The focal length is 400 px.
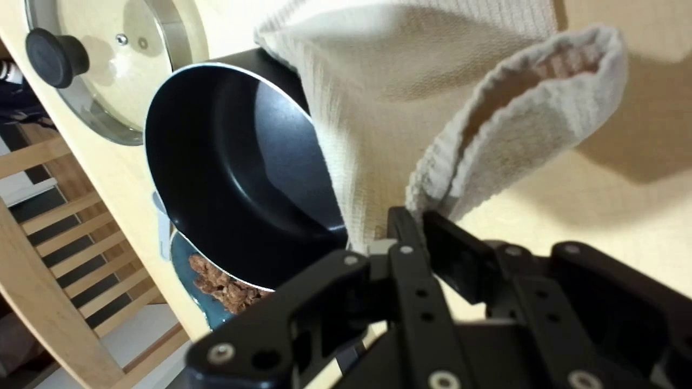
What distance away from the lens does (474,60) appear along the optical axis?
260 mm

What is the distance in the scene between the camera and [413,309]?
0.301 feet

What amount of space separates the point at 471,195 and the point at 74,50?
0.389 metres

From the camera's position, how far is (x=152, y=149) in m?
0.352

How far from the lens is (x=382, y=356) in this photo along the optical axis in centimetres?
8.6

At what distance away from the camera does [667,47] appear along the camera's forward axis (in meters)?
0.239

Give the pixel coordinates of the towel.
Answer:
(373, 130)

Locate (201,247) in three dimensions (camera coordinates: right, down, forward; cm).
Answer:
(-14.1, 5.0, 38.3)

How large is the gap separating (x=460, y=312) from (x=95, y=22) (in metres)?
0.482

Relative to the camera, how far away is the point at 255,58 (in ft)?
0.942

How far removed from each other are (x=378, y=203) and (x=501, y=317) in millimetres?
91

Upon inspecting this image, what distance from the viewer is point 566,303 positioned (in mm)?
94

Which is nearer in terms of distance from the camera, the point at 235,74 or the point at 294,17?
the point at 294,17

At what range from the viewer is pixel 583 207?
0.301 m

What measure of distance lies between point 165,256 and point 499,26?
20.58 inches

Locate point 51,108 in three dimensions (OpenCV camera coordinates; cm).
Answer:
(-39.9, -11.7, 53.4)

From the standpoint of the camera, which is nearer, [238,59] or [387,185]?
[387,185]

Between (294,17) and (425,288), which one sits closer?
(425,288)
